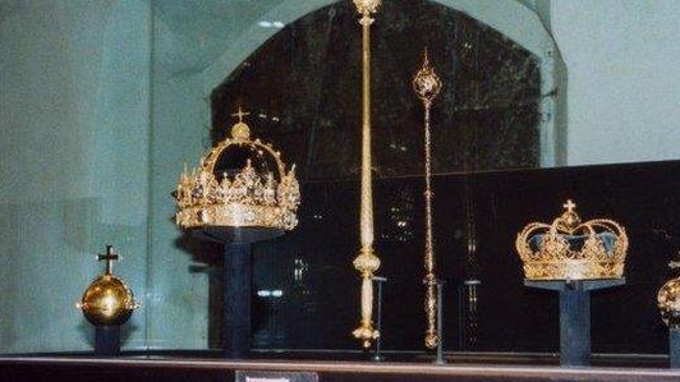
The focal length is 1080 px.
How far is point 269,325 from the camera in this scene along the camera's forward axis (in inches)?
150

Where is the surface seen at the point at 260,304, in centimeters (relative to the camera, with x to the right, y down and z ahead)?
(-28, 40, 385)

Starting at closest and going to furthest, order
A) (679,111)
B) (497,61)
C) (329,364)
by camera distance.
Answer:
(329,364), (679,111), (497,61)

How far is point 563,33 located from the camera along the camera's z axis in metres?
3.36

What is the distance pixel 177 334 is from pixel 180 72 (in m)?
0.99

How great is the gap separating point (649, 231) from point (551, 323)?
46 centimetres

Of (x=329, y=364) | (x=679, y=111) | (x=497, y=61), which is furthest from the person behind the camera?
(x=497, y=61)

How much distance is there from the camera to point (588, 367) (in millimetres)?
2367

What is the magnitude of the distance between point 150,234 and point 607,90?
1.73 m

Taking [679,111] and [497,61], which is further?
[497,61]

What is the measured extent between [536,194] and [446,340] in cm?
56

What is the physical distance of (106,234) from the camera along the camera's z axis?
3.84m

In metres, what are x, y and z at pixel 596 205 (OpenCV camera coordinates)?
(0.80, 0.04, 3.36)

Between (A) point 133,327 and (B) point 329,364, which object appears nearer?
(B) point 329,364

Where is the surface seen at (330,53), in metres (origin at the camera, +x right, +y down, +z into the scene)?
(-0.03, -0.50, 3.95)

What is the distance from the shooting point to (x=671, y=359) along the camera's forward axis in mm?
2532

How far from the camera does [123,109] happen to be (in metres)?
4.01

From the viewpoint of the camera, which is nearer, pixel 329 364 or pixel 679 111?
pixel 329 364

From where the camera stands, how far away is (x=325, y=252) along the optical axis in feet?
12.3

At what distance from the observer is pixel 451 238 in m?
3.68

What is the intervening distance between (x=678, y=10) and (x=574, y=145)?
0.54 meters

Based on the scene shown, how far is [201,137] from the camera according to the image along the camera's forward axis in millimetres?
4036

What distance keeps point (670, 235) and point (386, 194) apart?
3.38ft
